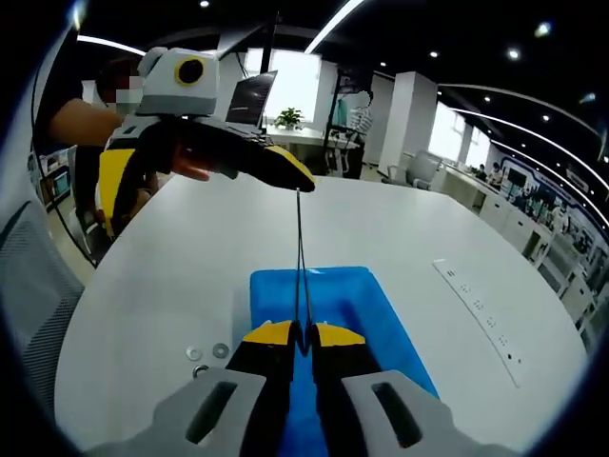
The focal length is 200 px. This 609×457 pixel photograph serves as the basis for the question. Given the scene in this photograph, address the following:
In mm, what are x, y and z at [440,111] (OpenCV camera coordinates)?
(3361, -3013, 3498)

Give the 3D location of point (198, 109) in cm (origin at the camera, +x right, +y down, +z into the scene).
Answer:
(-9.6, -11.0, 13.6)

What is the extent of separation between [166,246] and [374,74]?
5.153 m

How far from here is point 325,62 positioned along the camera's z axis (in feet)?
10.364

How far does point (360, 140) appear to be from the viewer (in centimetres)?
219.2

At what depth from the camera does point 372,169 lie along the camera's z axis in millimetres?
4335

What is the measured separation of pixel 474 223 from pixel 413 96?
12.473 ft

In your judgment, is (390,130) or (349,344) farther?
(390,130)

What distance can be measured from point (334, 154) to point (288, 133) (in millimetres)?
569

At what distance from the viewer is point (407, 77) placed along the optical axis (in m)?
2.795

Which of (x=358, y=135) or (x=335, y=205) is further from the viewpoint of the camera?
(x=358, y=135)

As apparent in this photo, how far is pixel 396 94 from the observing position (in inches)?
127.94

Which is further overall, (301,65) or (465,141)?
(465,141)

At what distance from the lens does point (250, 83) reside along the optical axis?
2.121 feet

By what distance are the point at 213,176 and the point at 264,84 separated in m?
0.401

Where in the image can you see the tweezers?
(298, 267)

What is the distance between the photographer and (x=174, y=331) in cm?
15.3

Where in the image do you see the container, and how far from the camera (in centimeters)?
[352,305], 21.3 centimeters

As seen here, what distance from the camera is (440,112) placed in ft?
11.508
